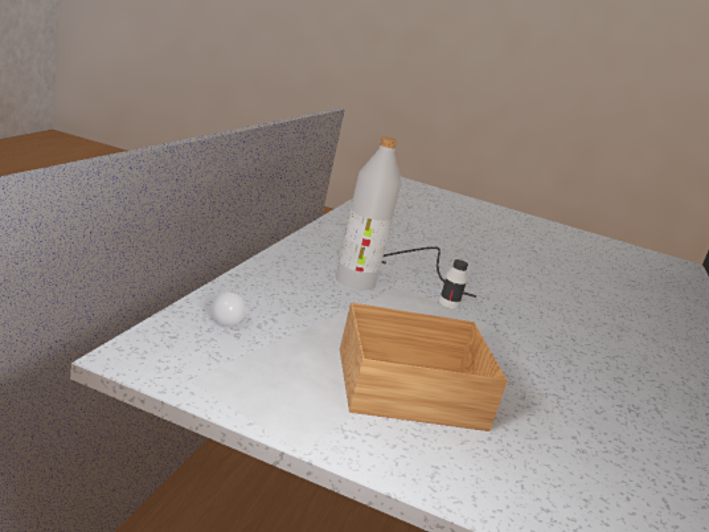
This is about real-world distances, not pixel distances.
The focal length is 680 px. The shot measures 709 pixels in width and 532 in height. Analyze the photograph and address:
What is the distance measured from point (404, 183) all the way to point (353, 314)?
4.466 ft

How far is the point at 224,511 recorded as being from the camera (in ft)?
6.33

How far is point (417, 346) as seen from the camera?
1.16 metres

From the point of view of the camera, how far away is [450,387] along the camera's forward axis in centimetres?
98.0

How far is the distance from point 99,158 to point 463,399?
2.596 feet

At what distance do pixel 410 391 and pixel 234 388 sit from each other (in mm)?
253

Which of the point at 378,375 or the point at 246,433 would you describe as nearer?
the point at 246,433

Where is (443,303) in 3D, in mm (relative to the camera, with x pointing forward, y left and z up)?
(1428, -187, -79)

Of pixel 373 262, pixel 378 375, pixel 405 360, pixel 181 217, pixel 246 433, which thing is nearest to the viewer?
pixel 246 433

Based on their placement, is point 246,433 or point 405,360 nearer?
point 246,433

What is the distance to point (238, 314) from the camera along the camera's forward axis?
1118mm

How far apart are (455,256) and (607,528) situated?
0.96 m

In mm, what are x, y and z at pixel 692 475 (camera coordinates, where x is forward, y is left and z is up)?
(1030, -508, -315)

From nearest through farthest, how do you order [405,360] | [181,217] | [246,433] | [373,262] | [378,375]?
1. [246,433]
2. [378,375]
3. [405,360]
4. [373,262]
5. [181,217]

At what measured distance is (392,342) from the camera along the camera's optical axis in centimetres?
115.3

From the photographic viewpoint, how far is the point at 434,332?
3.785ft

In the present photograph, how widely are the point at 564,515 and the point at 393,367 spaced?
0.29 meters

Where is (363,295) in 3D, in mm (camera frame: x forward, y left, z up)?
(1385, -18, -61)

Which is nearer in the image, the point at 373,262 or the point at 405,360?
the point at 405,360

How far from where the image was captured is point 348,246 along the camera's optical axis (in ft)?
4.56

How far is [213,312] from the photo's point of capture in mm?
1119

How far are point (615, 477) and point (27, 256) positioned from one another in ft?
3.25

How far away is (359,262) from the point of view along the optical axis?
138.7 centimetres
